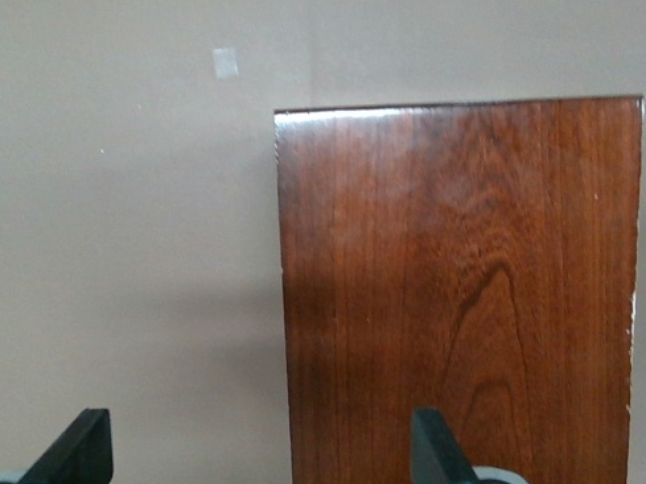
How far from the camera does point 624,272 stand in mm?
380

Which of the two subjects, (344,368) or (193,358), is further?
(193,358)

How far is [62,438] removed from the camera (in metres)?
0.13

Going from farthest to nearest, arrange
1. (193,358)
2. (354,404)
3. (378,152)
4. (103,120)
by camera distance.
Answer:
1. (193,358)
2. (103,120)
3. (354,404)
4. (378,152)

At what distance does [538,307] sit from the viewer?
0.38 metres

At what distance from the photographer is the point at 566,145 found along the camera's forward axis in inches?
14.37

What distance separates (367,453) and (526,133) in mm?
260

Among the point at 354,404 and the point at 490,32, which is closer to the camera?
the point at 354,404

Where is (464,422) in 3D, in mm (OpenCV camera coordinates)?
(105, 136, 391)

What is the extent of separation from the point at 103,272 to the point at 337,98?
0.33 meters

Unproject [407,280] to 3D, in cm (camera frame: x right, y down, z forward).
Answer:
(6.0, 2.7, 37.2)

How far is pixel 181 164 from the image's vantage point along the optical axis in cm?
55.6

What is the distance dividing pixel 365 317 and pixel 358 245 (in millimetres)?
52

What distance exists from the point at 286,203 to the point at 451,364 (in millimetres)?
169

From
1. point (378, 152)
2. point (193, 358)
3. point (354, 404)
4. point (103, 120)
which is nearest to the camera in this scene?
point (378, 152)

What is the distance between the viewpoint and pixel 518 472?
0.40 meters

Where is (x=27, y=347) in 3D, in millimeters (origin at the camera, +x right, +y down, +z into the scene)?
(-345, 123, 575)

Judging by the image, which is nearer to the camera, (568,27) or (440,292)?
(440,292)

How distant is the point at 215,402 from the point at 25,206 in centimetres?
31.3

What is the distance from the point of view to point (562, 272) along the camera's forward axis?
377 millimetres

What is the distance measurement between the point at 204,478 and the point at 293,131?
0.46 metres

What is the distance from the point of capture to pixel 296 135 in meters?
0.35

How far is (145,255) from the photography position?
56.8 centimetres
